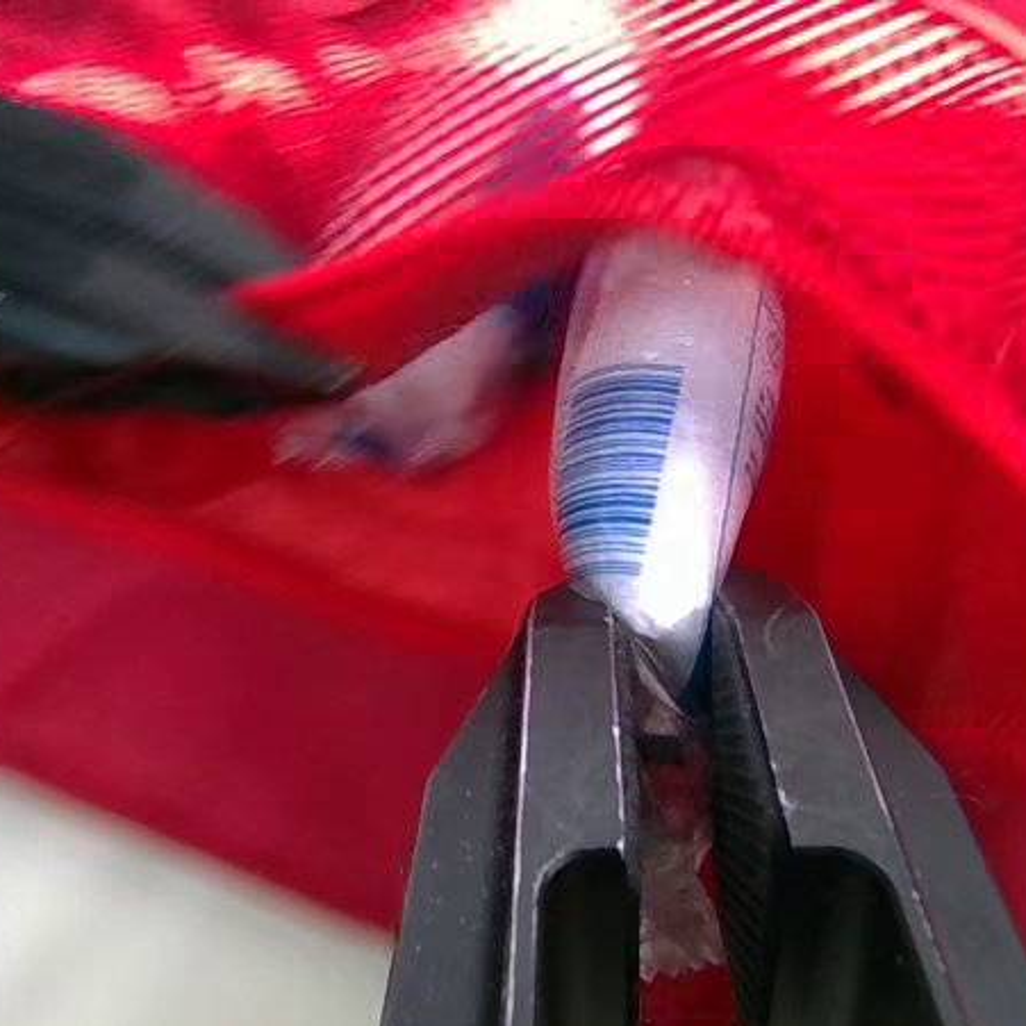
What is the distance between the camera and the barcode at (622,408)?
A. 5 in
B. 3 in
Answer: B. 3 in
